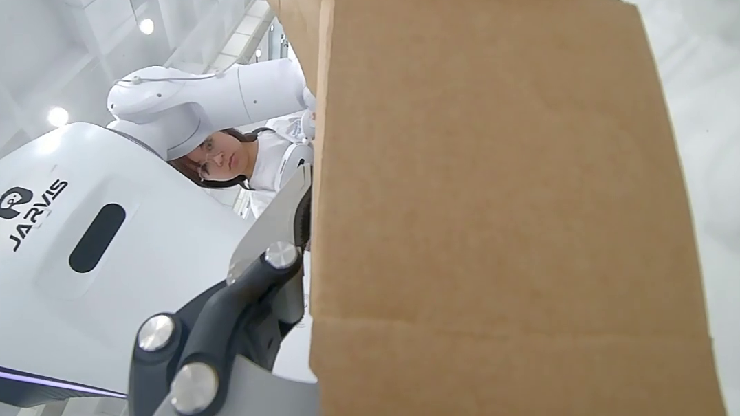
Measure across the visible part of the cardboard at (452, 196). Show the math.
Real size: about 6.6 cm
Opposite edges: (313, 216), (679, 165)
Size in the image = sqrt((679 - 313)^2 + (216 - 165)^2) = 370 px
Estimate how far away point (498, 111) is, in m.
0.06
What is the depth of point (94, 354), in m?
0.28
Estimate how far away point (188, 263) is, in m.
0.34
